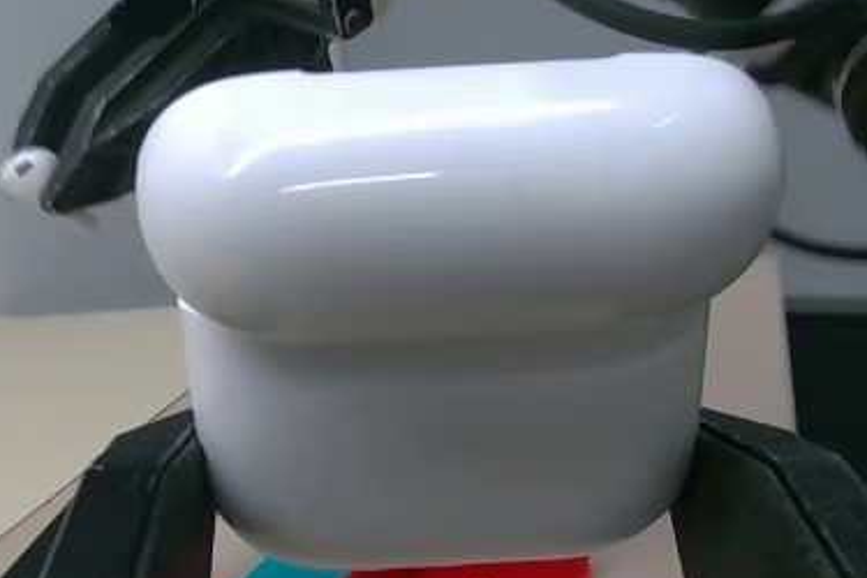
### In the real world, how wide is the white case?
4.6 cm

